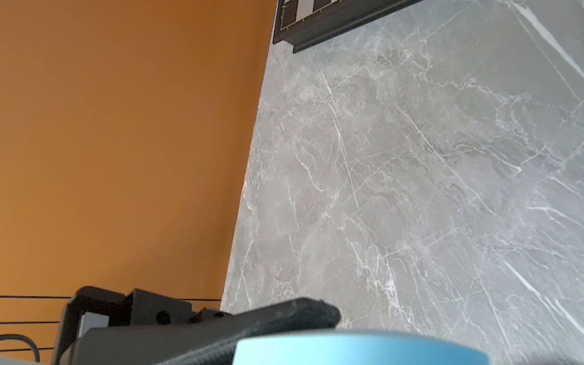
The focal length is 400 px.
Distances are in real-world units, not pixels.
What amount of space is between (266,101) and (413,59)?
28.5cm

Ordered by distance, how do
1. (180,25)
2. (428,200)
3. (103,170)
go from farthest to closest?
1. (180,25)
2. (103,170)
3. (428,200)

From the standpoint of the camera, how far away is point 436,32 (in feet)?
1.282

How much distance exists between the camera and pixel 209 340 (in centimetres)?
9.9

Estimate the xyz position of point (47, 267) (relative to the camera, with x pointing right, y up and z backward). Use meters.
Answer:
(-0.355, -0.115, -0.576)

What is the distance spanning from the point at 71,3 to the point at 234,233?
406mm

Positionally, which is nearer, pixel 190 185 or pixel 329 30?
pixel 329 30

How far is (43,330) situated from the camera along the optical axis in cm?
57.8

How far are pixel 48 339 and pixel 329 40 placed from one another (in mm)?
565

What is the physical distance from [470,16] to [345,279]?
26.5cm

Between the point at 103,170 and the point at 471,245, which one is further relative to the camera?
the point at 103,170

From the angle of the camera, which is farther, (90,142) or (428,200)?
(90,142)

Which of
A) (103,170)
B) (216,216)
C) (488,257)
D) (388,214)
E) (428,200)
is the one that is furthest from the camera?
(216,216)

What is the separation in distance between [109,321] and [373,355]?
0.404 feet

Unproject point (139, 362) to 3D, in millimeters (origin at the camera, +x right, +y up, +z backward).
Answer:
(-42, -46, -107)

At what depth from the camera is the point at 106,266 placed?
61.7 cm

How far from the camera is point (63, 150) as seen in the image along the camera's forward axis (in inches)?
22.73

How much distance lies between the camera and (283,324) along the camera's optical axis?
93 millimetres

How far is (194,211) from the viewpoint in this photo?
2.234 feet

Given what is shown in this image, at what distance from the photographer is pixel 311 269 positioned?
48.1cm

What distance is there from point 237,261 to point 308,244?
0.182m

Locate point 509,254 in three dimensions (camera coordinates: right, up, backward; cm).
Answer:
(16.3, -5.1, -29.7)

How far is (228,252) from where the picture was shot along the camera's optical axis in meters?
0.718
